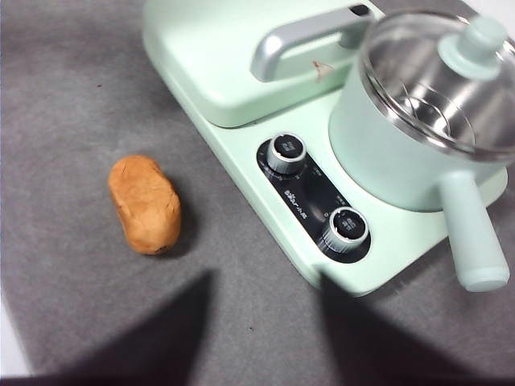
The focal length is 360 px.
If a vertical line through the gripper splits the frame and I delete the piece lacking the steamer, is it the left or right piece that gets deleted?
left
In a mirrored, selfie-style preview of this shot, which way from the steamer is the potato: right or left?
right
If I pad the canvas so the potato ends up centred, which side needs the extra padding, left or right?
left
